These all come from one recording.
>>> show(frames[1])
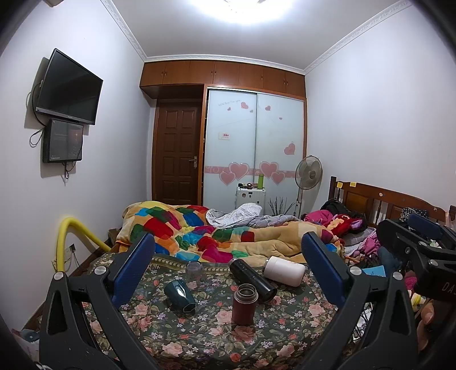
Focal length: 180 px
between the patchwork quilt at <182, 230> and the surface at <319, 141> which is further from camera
The surface at <319, 141>
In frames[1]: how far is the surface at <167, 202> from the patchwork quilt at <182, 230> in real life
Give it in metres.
2.05 m
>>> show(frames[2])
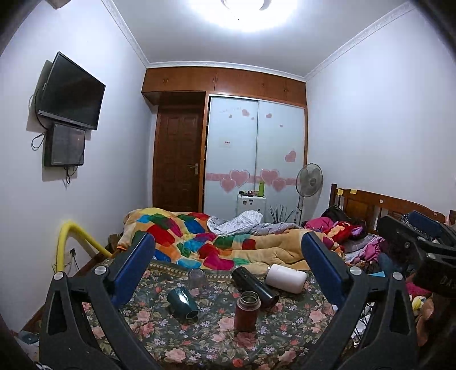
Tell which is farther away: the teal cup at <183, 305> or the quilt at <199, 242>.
The quilt
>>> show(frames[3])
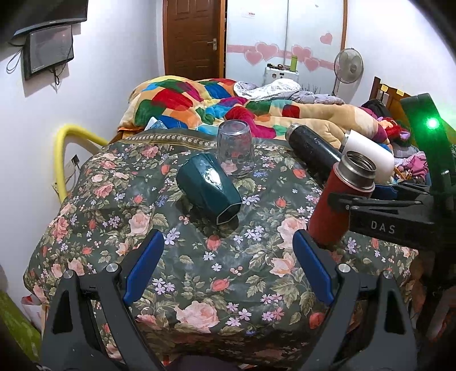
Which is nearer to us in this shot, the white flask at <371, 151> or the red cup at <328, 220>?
The red cup
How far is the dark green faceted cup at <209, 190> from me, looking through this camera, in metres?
0.22 m
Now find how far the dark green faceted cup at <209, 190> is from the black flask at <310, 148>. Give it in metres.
0.21 m
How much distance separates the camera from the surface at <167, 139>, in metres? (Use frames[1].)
2.84 m
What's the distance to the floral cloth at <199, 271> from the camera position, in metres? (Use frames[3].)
0.20 m
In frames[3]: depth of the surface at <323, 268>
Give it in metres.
0.07 m
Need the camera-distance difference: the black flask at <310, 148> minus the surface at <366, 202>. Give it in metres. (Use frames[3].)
0.19 m
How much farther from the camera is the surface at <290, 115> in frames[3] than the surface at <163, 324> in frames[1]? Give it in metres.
0.39 m
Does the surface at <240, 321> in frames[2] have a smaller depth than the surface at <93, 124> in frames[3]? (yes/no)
Yes
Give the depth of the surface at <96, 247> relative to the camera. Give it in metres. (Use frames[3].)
0.24 m
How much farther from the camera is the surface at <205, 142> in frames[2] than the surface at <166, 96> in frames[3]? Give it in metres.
1.72 m
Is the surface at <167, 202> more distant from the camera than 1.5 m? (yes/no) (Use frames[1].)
Yes
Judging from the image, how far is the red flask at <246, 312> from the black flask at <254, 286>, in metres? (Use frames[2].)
0.15 m
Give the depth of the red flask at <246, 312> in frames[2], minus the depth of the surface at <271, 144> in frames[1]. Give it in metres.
-2.08 m
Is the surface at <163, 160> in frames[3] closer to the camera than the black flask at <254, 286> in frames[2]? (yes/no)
Yes
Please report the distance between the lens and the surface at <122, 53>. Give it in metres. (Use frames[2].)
1.28 m
